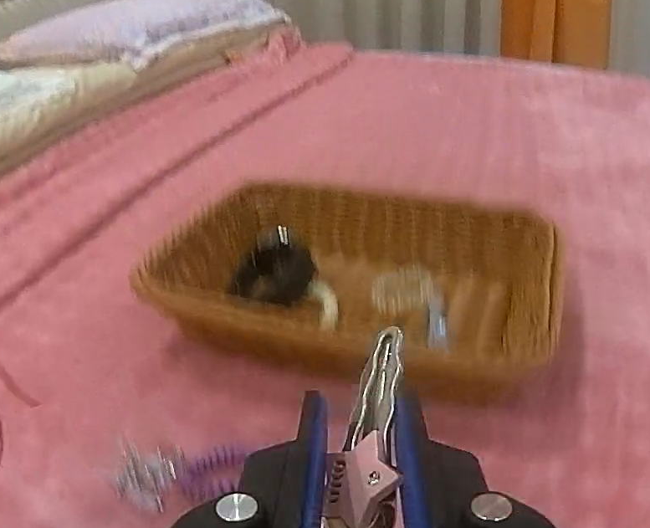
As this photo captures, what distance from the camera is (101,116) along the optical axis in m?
0.802

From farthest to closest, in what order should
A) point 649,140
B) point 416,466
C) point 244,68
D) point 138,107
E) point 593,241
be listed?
1. point 244,68
2. point 138,107
3. point 649,140
4. point 593,241
5. point 416,466

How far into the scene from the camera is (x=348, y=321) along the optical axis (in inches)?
14.53

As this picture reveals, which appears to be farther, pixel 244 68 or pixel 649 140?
pixel 244 68

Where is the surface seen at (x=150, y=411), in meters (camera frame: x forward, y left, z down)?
(0.319, 0.117, 0.096)

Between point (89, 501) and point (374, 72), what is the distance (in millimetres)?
1098

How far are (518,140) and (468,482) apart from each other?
27.82 inches

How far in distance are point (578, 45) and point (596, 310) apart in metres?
1.699

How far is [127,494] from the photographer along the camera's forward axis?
10.35 inches

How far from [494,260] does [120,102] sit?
0.728 m

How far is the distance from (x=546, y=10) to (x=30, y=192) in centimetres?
176.4

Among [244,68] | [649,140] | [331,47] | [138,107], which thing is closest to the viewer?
[649,140]

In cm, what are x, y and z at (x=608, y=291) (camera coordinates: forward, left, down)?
(38.4, -23.5, 2.1)

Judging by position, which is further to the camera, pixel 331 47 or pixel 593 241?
pixel 331 47

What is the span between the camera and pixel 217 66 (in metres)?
1.117

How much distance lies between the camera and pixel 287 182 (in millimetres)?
467

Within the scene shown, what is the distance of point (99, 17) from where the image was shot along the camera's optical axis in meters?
0.927

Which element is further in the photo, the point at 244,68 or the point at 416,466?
the point at 244,68

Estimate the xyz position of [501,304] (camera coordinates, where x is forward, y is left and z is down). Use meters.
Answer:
(0.375, -0.133, 0.030)

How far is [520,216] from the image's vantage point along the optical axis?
38.4 cm

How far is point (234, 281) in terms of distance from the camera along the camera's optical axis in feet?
1.255

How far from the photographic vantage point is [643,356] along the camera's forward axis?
315mm
